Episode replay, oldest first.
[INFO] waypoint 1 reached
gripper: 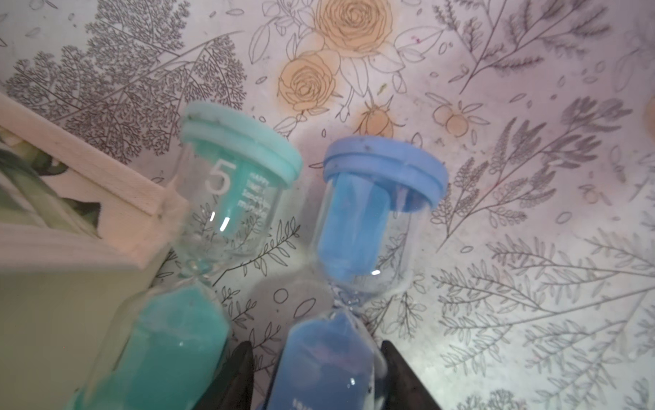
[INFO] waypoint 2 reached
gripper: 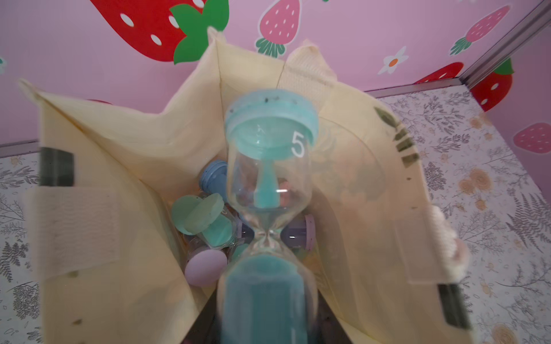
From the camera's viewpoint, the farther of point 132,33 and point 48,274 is point 132,33.
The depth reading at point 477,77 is 49.6 centimetres.
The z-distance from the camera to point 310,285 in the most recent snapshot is 7.1 centimetres.
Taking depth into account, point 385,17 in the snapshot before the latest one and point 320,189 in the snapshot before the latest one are 8.6 centimetres apart.
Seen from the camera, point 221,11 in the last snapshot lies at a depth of 26.8 centimetres.
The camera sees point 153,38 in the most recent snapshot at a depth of 27.9 centimetres.
